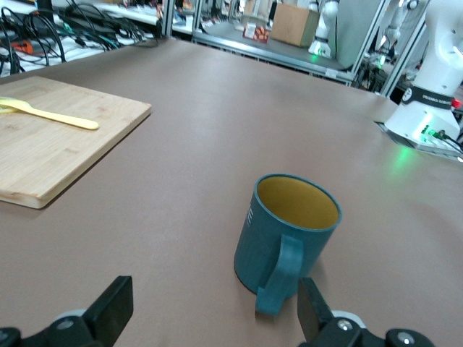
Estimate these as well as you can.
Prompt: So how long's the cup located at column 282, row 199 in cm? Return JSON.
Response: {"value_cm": 11.9}

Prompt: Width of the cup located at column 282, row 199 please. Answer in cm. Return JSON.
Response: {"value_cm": 7.0}

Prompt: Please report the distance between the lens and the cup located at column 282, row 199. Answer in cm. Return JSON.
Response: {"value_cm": 28.8}

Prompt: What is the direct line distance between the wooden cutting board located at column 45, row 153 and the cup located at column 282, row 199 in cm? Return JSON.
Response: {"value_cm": 29.3}

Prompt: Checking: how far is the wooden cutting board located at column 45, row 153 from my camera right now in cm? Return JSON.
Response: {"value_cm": 34.4}

